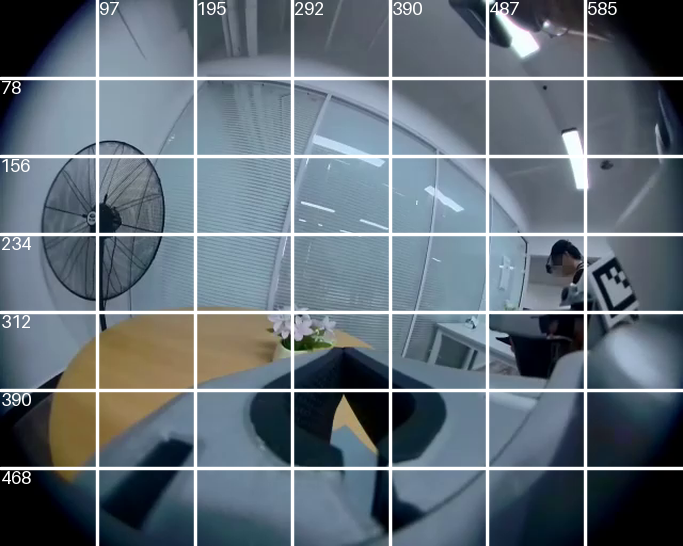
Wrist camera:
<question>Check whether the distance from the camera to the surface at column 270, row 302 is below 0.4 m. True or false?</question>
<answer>False.</answer>
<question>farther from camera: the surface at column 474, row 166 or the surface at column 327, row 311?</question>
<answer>The surface at column 474, row 166.</answer>
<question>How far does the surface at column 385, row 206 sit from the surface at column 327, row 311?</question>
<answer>0.845 m.</answer>
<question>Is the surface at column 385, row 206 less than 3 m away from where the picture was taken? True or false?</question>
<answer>True.</answer>
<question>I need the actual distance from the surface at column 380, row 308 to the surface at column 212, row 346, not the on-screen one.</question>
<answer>1.017 m.</answer>
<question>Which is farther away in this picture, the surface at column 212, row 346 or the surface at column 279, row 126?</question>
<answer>The surface at column 279, row 126.</answer>
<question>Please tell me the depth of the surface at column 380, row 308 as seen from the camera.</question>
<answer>1.140 m.</answer>
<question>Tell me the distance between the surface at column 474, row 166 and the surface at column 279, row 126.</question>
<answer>2.144 m.</answer>
